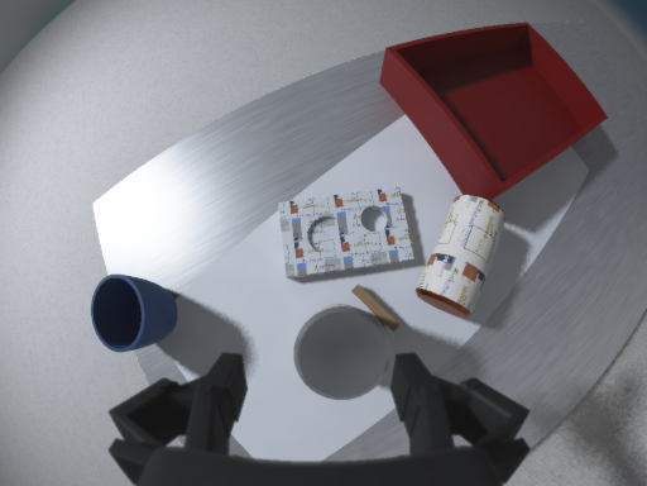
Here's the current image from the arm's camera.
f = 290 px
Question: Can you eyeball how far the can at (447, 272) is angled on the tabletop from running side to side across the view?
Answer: 62°

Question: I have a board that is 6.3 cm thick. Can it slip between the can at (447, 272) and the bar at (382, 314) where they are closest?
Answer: no

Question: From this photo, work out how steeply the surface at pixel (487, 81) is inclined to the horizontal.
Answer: 0°

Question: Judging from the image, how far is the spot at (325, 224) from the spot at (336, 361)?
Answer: 16.4 cm

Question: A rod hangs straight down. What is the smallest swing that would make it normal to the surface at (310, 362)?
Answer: 0°

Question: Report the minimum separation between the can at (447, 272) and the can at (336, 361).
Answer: 5.6 cm

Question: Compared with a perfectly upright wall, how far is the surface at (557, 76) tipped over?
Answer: 0°

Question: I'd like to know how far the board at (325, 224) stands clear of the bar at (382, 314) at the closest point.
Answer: 1.8 cm

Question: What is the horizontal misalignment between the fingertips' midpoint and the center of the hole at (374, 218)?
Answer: 12.9 cm

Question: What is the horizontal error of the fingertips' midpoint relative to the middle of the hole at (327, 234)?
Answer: 10.0 cm

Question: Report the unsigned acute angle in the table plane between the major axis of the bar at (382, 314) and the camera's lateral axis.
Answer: 45°

